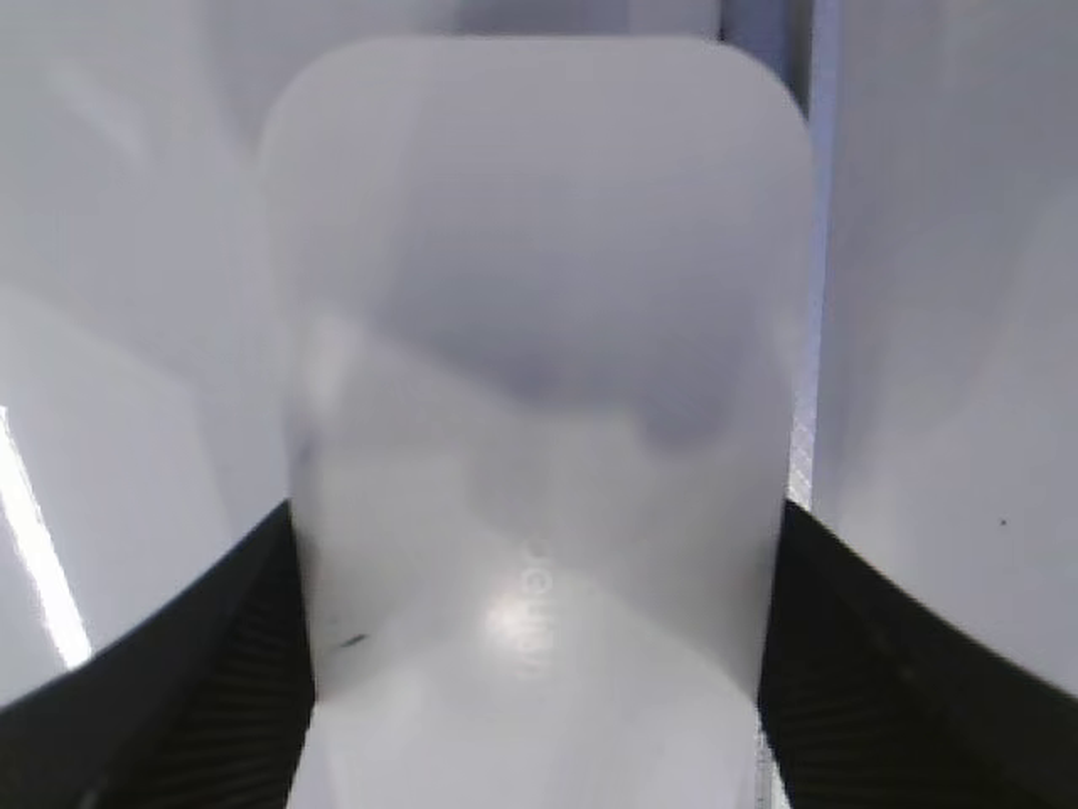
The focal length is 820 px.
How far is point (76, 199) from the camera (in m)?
0.14
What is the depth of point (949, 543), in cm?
17.8
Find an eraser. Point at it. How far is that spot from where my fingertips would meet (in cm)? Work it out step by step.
Where the fingertips would meet: at (534, 546), depth: about 12.1 cm
Eraser: at (539, 373), depth: about 9.5 cm
Ahead = object depth - fingertip depth = 9.5 - 12.1 = -2.6 cm
Right of the fingertips: about 0.1 cm
Down from the fingertips: about -2.5 cm
Straight-line distance = sqrt(ahead^2 + right^2 + down^2) = sqrt((-2.6)^2 + 0.1^2 + (-2.5)^2) = 3.6 cm
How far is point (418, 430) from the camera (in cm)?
9.7
